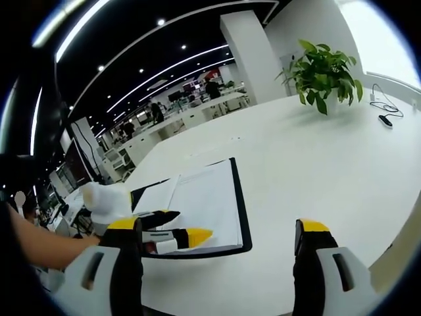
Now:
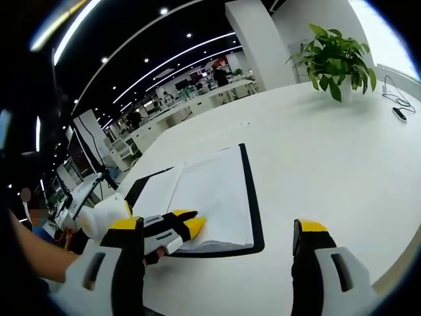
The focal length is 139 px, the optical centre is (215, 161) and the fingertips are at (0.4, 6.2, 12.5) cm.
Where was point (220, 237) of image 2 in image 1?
[212, 240]
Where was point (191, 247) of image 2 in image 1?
[185, 250]
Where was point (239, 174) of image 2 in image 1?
[229, 185]
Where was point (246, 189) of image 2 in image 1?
[235, 198]
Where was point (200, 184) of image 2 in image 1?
[194, 195]
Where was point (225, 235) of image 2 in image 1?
[217, 238]
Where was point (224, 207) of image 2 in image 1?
[216, 214]
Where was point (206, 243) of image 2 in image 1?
[200, 245]
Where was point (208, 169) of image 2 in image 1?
[201, 181]
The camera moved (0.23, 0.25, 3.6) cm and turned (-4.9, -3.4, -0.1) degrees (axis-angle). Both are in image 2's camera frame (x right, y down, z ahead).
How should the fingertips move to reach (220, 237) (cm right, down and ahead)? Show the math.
Match in image 1: (212, 240)
Lens distortion: too large to triangulate
Estimated depth ≈ 19.4 cm
Right of the camera ≈ 0.7 cm
Down from the camera ≈ 11.9 cm
Offset = (right, down, depth) - fingertips = (0.7, 11.9, 19.4) - (0.4, 6.2, 12.5) = (0.3, 5.7, 6.9) cm
Would closing now pinch that exact spot? no
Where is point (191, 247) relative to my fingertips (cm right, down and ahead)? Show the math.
Match in image 1: (185, 250)
Lens distortion: too large to triangulate
Estimated depth ≈ 19.5 cm
Right of the camera ≈ -4.1 cm
Down from the camera ≈ 14.2 cm
Offset = (right, down, depth) - fingertips = (-4.1, 14.2, 19.5) - (0.4, 6.2, 12.5) = (-4.5, 8.0, 7.0) cm
Would closing now pinch that exact spot? no
